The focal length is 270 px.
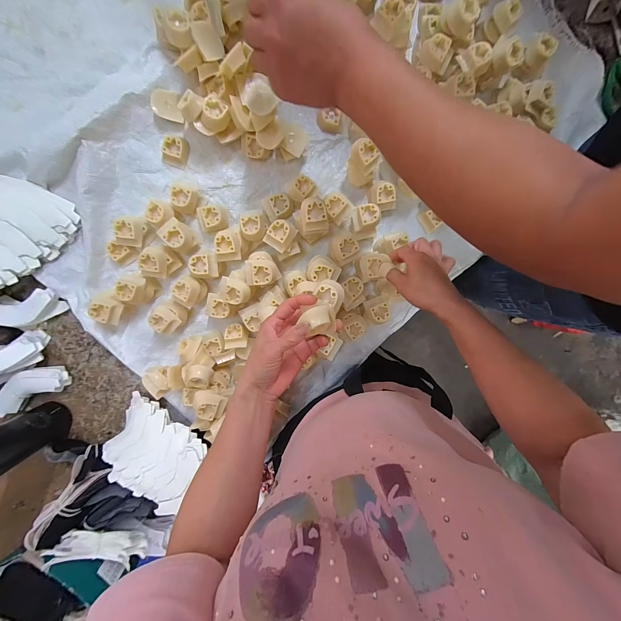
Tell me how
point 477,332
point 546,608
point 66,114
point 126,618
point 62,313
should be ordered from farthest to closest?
point 62,313
point 66,114
point 477,332
point 126,618
point 546,608

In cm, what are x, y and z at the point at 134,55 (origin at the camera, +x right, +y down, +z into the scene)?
(-26.8, -38.9, 40.7)

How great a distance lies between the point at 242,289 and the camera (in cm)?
40.2

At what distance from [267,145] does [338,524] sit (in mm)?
454

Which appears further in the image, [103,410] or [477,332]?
[103,410]

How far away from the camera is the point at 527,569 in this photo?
0.139 meters

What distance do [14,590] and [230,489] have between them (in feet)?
1.373

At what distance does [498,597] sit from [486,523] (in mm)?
31

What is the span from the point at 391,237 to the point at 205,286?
0.312 meters

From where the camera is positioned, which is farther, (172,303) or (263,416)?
(172,303)

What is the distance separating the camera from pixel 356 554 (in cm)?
16.7

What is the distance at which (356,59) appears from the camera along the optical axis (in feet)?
0.780

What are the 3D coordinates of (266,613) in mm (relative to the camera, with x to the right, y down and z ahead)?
(-25, 171, 151)

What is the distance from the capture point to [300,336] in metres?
0.284

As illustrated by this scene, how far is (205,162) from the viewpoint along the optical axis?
43.8 centimetres

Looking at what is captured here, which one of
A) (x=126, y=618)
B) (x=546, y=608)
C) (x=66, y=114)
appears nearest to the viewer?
(x=546, y=608)

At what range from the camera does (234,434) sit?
0.967 feet

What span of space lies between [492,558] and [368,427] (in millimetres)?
140

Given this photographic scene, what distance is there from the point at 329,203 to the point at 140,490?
1.869 feet

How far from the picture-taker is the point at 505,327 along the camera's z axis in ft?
4.093

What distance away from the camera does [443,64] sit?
1.274 ft

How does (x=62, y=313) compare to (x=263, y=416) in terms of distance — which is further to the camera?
(x=62, y=313)

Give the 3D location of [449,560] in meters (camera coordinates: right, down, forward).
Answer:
(0.079, 0.142, 0.151)
